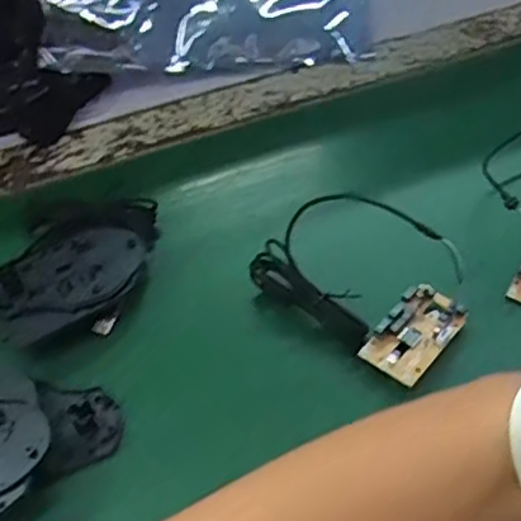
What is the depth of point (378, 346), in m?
0.51
